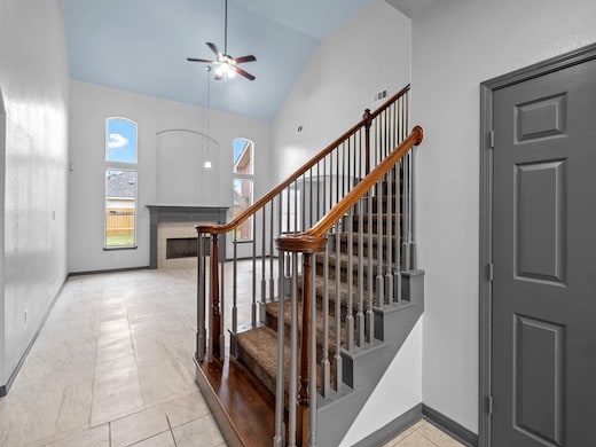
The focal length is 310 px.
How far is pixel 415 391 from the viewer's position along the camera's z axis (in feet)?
6.68

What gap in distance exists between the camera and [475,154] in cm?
176

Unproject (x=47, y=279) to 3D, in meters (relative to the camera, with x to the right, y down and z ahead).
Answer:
(-3.13, 0.69, 4.17)

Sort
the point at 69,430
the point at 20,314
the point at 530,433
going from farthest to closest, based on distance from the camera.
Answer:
the point at 20,314
the point at 69,430
the point at 530,433

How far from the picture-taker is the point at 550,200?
1.47 m

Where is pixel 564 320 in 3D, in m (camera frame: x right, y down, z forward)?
(1.31, 0.48, 1.43)

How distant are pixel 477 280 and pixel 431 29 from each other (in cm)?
166

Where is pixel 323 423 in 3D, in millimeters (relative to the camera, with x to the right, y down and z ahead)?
(134, 989, 1546)

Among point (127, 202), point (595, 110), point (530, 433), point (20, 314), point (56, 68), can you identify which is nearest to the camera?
point (595, 110)

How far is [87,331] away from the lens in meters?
3.61

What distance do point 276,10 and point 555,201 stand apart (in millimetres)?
6216

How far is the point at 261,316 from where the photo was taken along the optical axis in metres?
2.55

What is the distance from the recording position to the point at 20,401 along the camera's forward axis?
2.35 meters

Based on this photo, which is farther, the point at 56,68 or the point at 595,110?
the point at 56,68

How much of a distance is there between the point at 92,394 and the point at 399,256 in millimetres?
2423

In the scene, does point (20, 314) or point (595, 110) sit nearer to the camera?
point (595, 110)

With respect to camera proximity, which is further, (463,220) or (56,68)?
(56,68)

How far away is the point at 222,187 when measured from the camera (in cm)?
845

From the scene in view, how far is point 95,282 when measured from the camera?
243 inches

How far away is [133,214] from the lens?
7.47 metres

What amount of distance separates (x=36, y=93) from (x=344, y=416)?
13.6 ft

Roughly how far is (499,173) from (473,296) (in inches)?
28.9

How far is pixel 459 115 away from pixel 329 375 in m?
1.71
